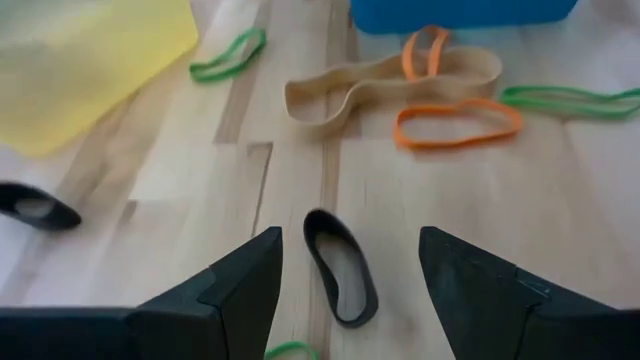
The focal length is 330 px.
From the fingertips, how far forward (along the gripper axis) is the pale yellow basket at [85, 48], in mm? -> 144 mm
What translation, sideways and vertical only, points the jaws at the pale yellow basket at [85, 48], in mm? -> left 176 mm / up 67 mm
Which horizontal and vertical shift centers the end effector on the bright blue basket at [383, 16], in mm? -> right 38 mm / up 93 mm
